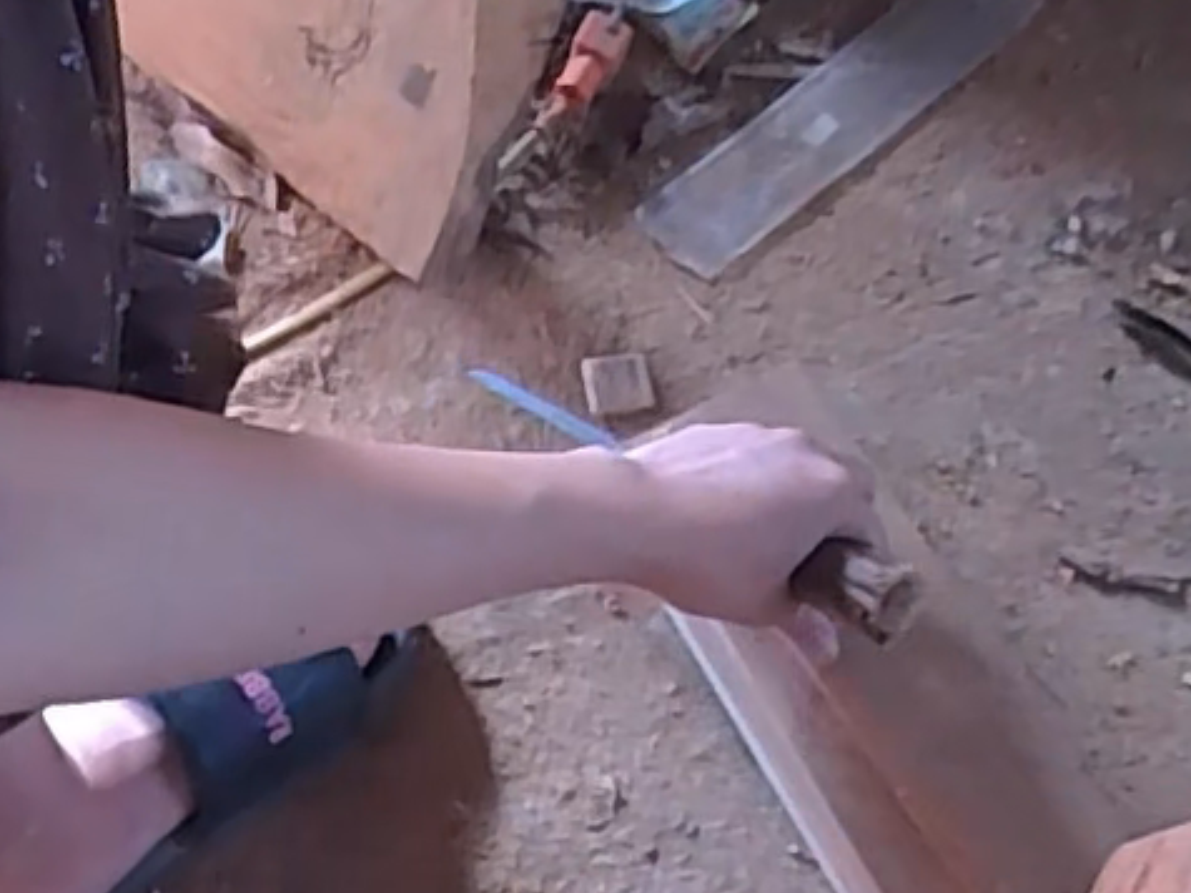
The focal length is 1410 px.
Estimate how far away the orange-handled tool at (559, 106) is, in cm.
74.3
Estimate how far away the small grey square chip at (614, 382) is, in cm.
70.0
